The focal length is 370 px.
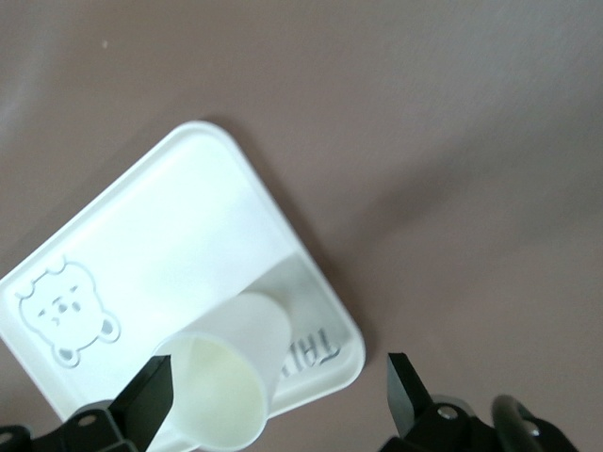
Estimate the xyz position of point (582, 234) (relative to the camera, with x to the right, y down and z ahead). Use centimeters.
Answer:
(16.5, 0.4, 21.3)

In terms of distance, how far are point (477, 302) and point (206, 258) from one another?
0.638ft

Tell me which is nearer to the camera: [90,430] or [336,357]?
[90,430]

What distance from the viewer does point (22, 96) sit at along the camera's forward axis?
29.2 centimetres

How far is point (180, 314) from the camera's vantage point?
29.9 centimetres

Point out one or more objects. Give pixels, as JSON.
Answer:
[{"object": "cup", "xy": [227, 378]}]

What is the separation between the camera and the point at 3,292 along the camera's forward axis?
34.8cm

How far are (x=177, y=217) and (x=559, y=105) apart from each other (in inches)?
10.19

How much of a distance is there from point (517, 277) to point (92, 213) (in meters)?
0.318

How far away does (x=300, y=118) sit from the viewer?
0.240 m

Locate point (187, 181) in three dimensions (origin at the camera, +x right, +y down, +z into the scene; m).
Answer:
(-0.086, -0.034, 0.269)

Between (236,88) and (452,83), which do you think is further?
(236,88)

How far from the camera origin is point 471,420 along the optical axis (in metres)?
0.101

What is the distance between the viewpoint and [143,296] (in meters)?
0.305

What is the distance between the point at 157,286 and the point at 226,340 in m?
0.127

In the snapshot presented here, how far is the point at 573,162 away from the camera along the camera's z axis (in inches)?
8.12

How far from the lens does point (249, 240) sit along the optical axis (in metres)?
0.265

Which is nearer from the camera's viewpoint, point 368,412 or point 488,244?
point 488,244
